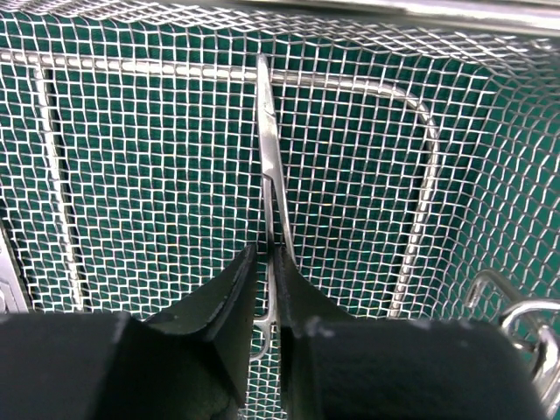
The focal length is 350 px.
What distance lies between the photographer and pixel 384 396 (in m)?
0.029

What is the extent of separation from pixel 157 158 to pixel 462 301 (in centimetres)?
13.7

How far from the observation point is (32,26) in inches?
4.74

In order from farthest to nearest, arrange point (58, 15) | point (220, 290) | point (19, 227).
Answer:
point (19, 227), point (58, 15), point (220, 290)

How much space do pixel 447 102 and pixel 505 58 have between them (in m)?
0.028

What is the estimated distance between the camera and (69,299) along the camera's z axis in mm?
170

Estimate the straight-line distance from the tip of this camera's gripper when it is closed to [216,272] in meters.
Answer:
0.029

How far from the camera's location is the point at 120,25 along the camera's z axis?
120 millimetres

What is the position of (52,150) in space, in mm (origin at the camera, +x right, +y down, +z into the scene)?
(-93, -26, 139)

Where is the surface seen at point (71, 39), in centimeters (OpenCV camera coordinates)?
(-7.4, -6.3, 12.2)

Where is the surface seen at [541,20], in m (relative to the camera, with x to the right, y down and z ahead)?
(0.048, -0.035, 0.062)

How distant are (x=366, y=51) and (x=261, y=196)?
0.219ft

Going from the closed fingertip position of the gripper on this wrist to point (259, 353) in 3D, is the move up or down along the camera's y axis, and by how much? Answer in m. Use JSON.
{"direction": "down", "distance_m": 0.055}

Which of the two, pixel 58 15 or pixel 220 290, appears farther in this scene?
pixel 58 15

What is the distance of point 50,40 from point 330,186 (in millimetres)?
117

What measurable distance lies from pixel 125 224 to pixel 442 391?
0.491 ft

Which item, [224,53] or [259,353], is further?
[259,353]

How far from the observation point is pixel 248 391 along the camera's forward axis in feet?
0.631

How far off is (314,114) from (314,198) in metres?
0.034

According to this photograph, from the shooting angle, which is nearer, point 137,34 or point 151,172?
point 137,34

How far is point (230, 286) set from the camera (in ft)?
0.317

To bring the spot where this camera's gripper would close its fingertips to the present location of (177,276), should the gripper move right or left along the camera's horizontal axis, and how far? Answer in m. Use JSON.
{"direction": "left", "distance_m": 0.043}

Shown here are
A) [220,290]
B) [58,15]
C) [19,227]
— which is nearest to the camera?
[220,290]

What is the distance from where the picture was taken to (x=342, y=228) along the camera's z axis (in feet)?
0.486

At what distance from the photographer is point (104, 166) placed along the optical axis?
14.2 cm

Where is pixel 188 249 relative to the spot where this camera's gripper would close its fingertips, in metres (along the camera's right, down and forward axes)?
(-0.036, -0.001, 0.007)

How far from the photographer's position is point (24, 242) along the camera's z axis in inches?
6.24
